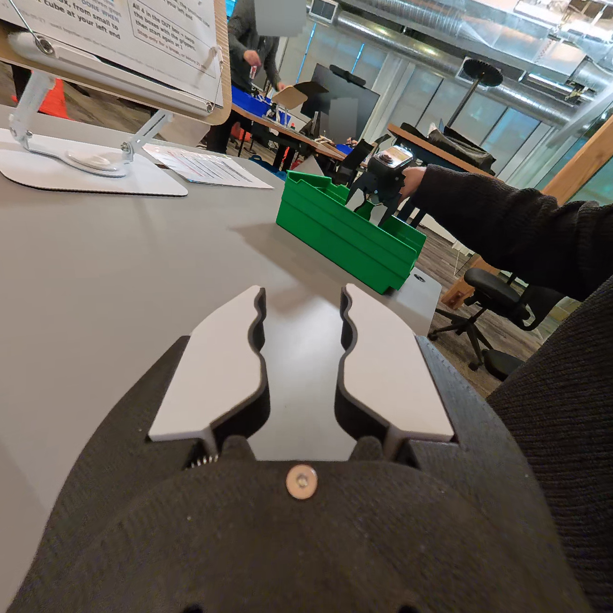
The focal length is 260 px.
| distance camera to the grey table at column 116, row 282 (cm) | 24.4 |
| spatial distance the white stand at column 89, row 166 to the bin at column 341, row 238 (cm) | 39.9 |
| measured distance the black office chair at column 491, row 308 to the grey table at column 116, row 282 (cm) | 227.3 |
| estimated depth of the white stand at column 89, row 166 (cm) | 36.8 |
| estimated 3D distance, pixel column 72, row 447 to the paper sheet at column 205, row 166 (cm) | 65.3 |
